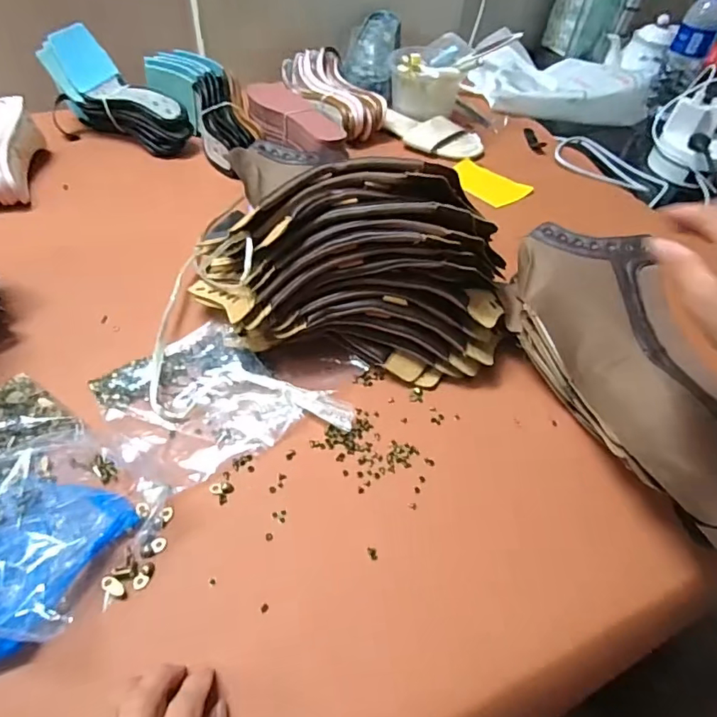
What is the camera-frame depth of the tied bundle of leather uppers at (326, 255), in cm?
48.3
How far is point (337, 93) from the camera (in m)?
0.80
